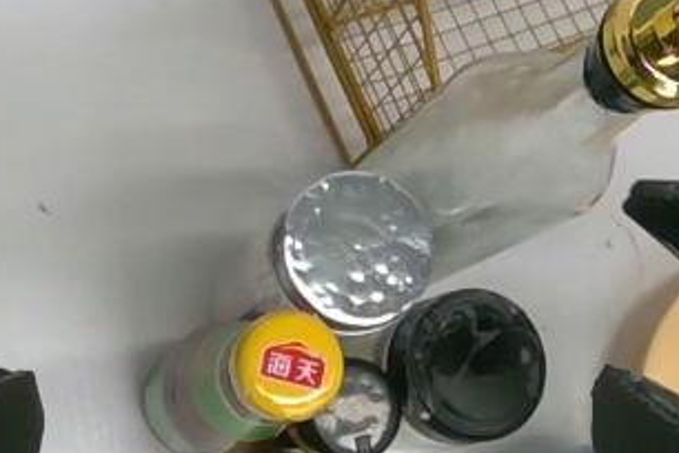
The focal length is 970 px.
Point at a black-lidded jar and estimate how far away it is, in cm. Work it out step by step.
Position in the image: (469, 345)
Opposite edges: (392, 386), (543, 348)
Size in the image = √((543 - 392)² + (386 - 348)²) = 156 px
Physical size ≈ 6.5 cm
Depth = focal length × physical size / size in the image = 970 × 6.5 / 156 = 40.4 cm
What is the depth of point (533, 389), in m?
0.39
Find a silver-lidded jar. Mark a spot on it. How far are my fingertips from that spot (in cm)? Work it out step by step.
Where the fingertips would meet: pixel (311, 393), depth ≈ 14.9 cm
Silver-lidded jar: pixel (338, 263), depth ≈ 33.7 cm
Forward = object depth - fingertip depth = 33.7 - 14.9 = 18.8 cm
Right of the fingertips ≈ 0.7 cm
Down from the fingertips ≈ -2.2 cm
Distance = √(forward² + right² + down²) = √(18.8² + 0.7² + (-2.2)²) = 18.9 cm
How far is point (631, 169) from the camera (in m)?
0.55
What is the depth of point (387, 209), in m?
0.35
